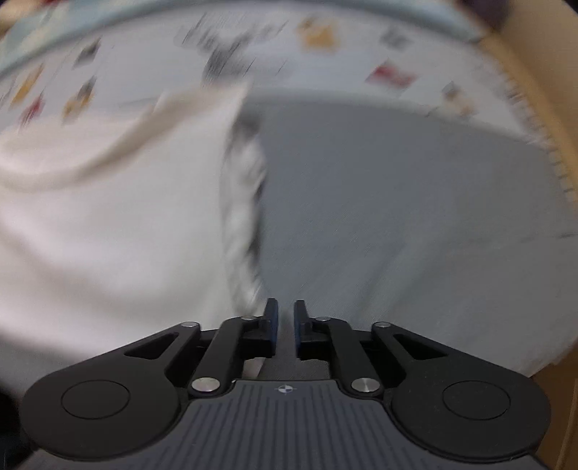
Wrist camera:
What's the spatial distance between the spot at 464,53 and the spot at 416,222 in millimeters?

567 millimeters.

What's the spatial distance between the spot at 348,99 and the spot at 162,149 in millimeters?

232 millimeters.

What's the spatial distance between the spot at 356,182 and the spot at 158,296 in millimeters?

212 millimeters.

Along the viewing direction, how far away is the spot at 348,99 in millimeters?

313 millimeters.

